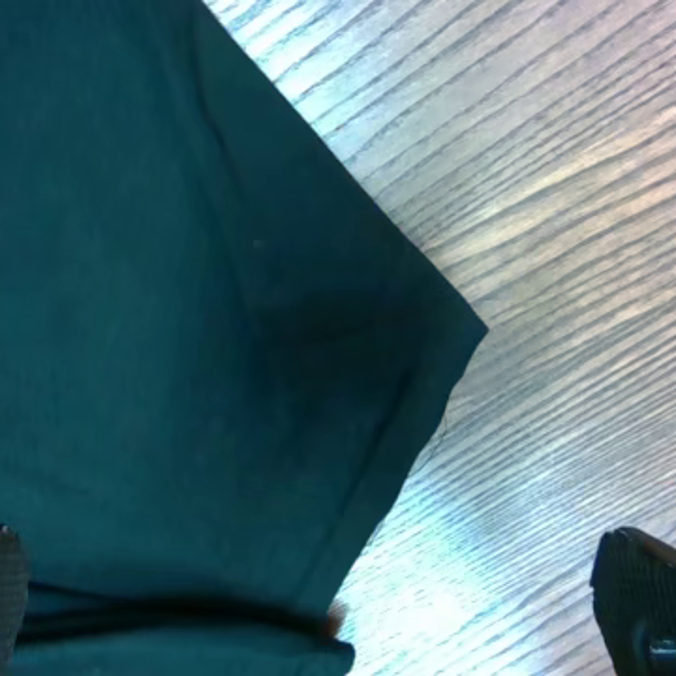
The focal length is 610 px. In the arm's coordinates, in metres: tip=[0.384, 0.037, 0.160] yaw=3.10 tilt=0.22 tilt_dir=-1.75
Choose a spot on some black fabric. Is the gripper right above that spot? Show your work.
Black fabric: at (91, 329)
Going straight down, the gripper lands at: (298, 336)
Offset right in the image ≈ -0.088 m
Offset up in the image ≈ 0.002 m
Image right, in the arm's axes = (cos(yaw), sin(yaw)) = (cos(3.10), sin(3.10)) = (-0.999, 0.042)
Image up, in the arm's axes = (-sin(yaw), cos(yaw)) = (-0.042, -0.999)
Move = offset right × image right + offset up × image up = -0.088 × (-0.999, 0.042) + 0.002 × (-0.042, -0.999) = (0.088, -0.006) m
New position = tip + move = (0.384, 0.037) + (0.088, -0.006) = (0.472, 0.031) m
Length of the move = √(0.088² + (-0.006)²) = 0.088 m
Lined up (within 0.02 m)? 0.088 ≥ 0.02, so no
